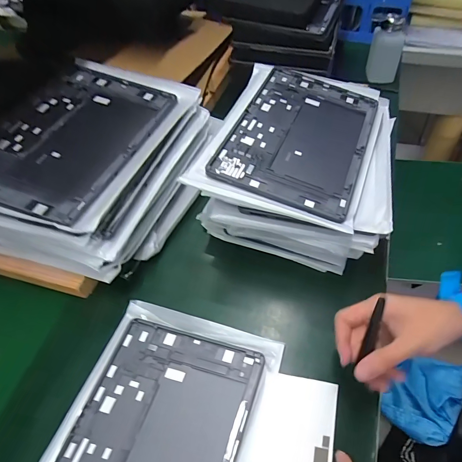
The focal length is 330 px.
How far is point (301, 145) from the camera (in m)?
0.433
